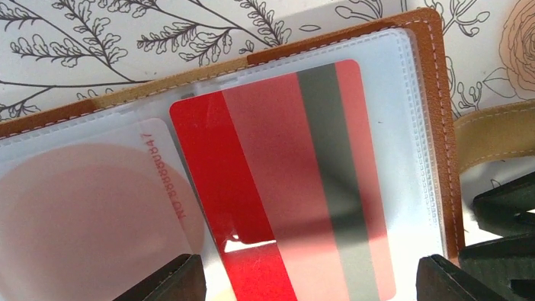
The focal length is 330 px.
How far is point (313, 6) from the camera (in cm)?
10.1
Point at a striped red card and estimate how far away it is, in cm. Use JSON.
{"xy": [274, 136], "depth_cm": 9.3}
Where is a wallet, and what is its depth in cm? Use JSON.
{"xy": [272, 163], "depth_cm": 9.5}
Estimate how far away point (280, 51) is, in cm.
9.5
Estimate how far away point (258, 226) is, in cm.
10.0
